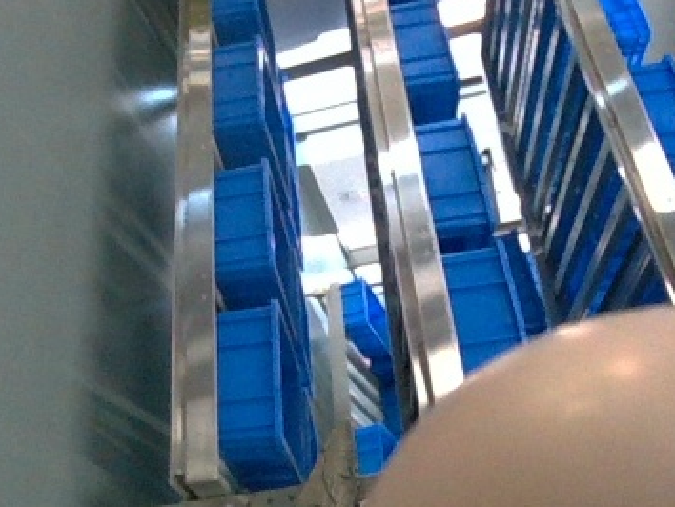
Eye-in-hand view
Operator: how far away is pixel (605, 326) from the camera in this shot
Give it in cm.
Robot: about 7.8 cm
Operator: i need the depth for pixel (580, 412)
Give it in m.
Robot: about 0.070 m
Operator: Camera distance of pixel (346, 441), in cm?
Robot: about 11.4 cm
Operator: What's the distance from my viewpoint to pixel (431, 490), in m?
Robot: about 0.073 m
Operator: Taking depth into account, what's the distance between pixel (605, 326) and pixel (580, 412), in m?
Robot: about 0.012 m
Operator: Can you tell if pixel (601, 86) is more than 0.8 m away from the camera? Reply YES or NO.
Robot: YES
